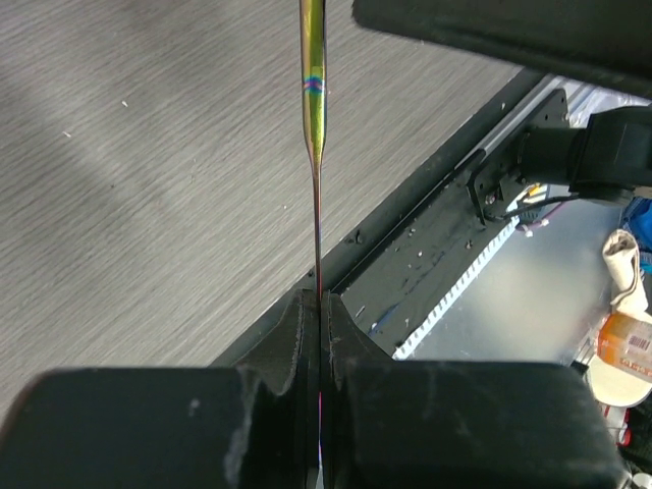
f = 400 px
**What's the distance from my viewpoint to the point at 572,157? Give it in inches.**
Close to 15.9 in.

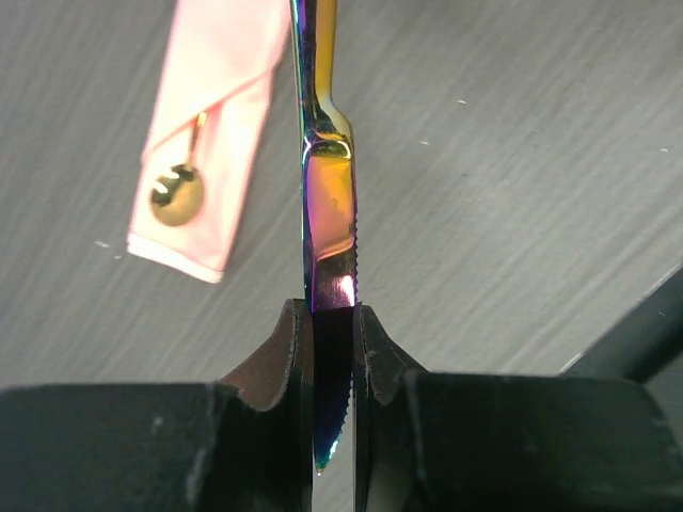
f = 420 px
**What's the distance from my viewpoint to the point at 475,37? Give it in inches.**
Close to 10.4 in.

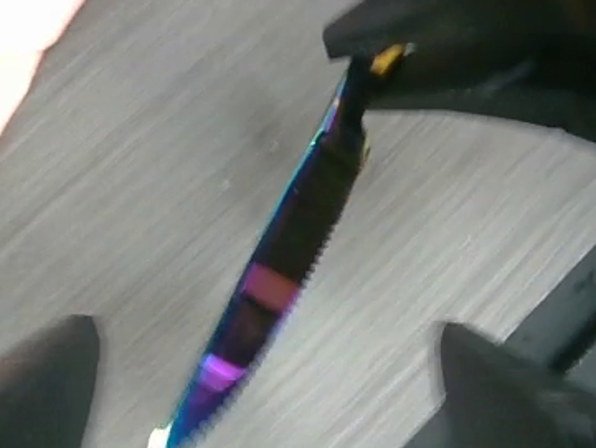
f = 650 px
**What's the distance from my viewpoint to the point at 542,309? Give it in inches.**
Close to 15.3 in.

